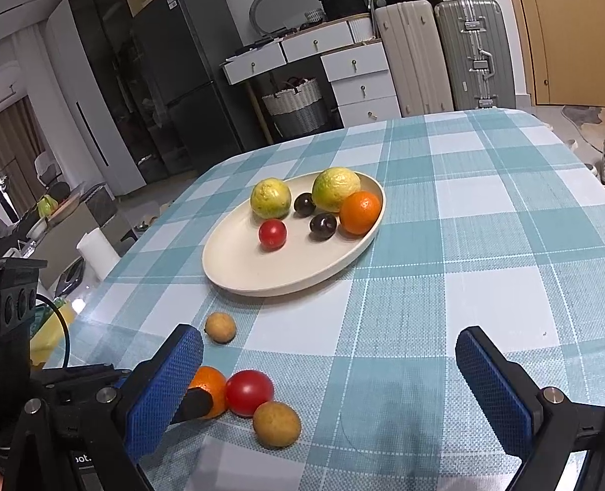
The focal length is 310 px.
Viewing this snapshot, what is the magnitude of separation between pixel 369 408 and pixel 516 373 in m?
0.10

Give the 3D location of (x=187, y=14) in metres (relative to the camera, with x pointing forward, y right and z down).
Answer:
(1.317, -0.703, -1.326)

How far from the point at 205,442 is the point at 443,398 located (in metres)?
0.14

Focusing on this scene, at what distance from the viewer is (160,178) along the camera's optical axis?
2.40 m

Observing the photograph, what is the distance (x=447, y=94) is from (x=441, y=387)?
1455 millimetres

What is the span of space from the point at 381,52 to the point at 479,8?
1.729ft

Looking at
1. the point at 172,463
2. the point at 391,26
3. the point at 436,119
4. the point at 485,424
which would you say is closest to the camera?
the point at 485,424

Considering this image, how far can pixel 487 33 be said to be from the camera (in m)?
0.90

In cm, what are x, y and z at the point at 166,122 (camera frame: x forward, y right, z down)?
(198.6, -102.0, -89.7)

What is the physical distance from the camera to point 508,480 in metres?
0.08

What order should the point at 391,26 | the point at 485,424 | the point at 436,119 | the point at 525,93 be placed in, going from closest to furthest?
the point at 485,424 → the point at 436,119 → the point at 391,26 → the point at 525,93

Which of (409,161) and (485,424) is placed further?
(409,161)

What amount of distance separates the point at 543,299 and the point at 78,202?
4.139ft

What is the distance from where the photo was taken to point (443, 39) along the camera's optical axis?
3.403ft

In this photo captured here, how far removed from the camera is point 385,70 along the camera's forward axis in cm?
126.9

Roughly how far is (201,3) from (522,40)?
1.97 m

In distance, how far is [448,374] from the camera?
140 mm

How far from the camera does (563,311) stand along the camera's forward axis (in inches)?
5.17

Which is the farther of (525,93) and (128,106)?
(128,106)

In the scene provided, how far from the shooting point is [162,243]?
0.43 m

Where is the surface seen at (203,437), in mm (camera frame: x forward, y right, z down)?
(158, -64, 119)

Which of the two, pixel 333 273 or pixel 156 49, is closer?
pixel 333 273

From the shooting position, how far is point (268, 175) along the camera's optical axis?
0.47 metres
